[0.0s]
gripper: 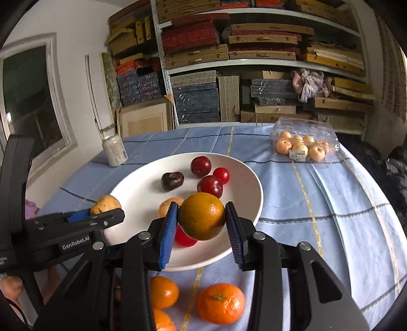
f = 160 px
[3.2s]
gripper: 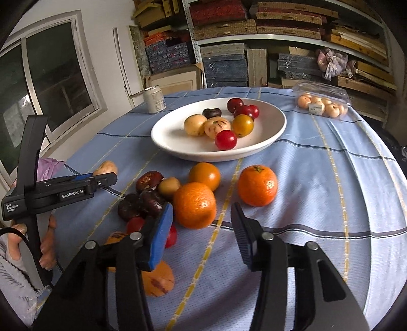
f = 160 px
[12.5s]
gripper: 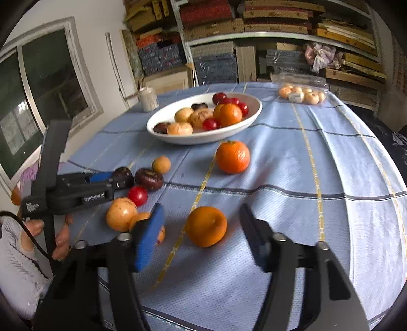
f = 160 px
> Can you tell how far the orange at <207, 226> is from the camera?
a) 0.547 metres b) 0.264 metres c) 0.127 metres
c
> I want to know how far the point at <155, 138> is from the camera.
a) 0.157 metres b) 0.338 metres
b
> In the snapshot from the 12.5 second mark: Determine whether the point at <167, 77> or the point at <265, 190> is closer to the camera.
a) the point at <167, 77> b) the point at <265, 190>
b
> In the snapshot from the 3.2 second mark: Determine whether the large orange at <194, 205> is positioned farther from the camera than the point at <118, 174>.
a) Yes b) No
b
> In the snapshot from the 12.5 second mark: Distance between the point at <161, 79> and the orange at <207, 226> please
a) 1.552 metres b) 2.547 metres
a
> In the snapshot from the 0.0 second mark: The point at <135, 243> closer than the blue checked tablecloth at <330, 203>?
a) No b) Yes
b
